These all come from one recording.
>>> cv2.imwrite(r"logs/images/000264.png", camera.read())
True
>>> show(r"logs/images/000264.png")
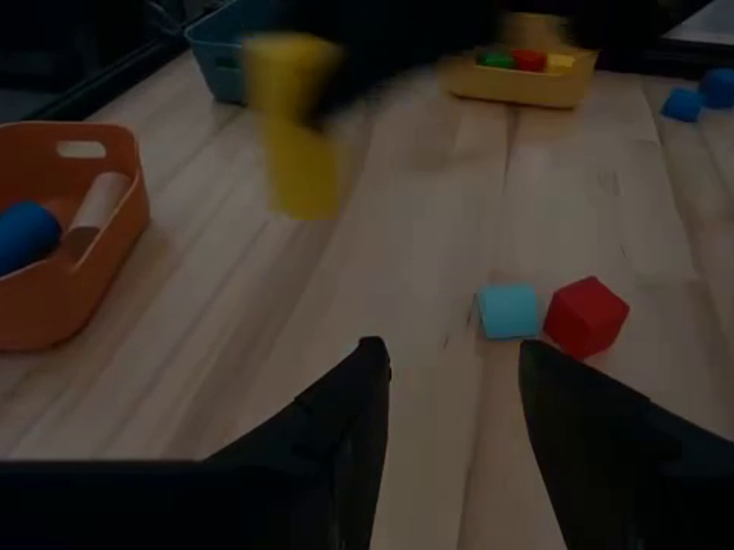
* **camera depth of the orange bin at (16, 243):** 31.0 centimeters
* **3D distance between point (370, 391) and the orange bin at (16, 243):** 31.0 centimeters
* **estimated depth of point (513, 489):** 21.0 centimeters
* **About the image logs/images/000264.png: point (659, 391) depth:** 24.0 centimeters
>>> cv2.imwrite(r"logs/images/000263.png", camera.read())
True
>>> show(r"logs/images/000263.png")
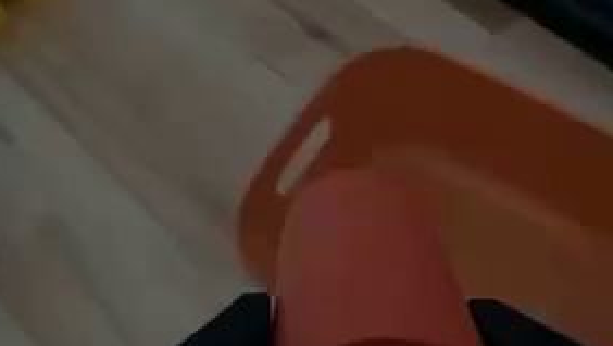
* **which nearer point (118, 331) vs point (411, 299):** Point (411, 299)
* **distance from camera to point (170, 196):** 30.9 centimeters
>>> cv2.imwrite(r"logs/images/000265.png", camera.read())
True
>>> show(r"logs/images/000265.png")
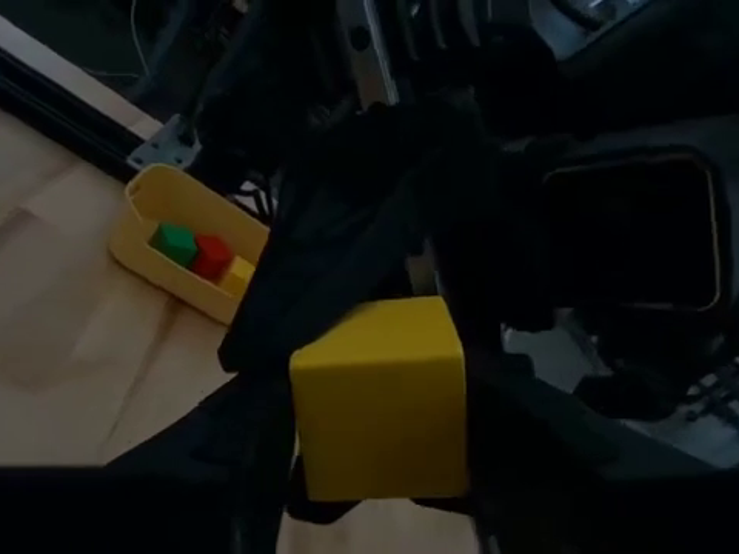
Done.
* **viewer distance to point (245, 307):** 9.2 centimeters
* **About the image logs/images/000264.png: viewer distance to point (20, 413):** 25.4 centimeters
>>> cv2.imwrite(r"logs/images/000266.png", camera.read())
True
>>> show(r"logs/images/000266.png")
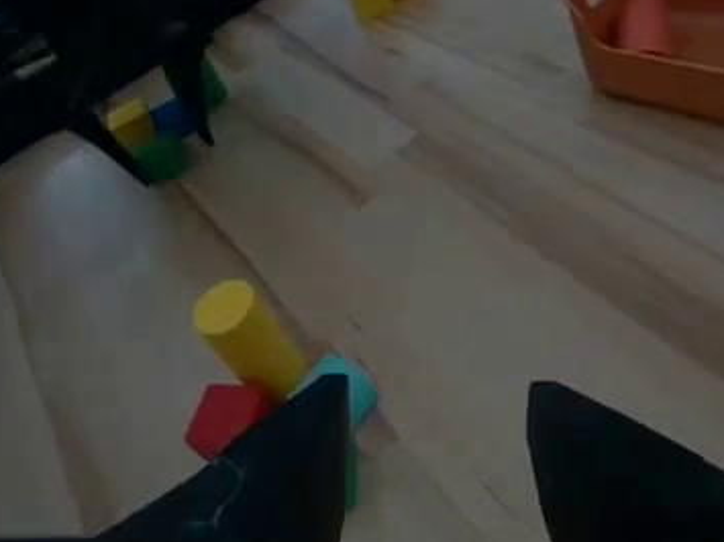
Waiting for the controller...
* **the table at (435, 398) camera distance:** 29.4 centimeters
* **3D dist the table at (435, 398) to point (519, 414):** 3.8 centimeters
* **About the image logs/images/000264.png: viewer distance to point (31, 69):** 239.5 centimeters
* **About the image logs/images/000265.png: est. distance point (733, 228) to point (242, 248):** 40.3 centimeters
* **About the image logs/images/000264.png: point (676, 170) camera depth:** 39.1 centimeters
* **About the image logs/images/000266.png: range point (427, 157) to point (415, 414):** 17.7 centimeters
